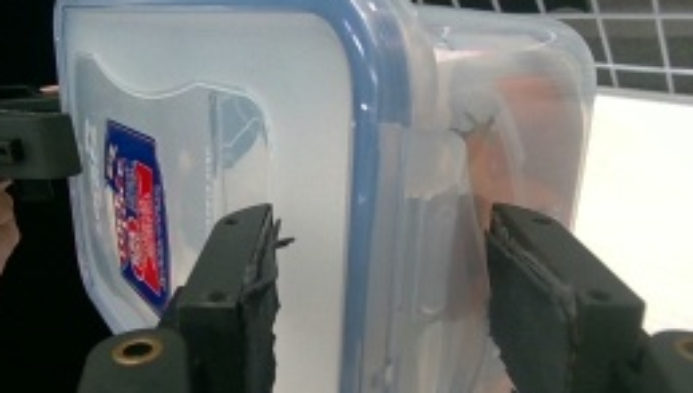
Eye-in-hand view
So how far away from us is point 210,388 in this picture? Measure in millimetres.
71 mm
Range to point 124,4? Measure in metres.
0.19 m
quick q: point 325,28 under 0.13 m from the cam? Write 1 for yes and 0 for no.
1
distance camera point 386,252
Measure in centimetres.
9 cm
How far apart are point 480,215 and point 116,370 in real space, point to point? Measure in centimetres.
6 cm
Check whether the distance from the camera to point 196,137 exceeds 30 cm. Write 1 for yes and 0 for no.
0
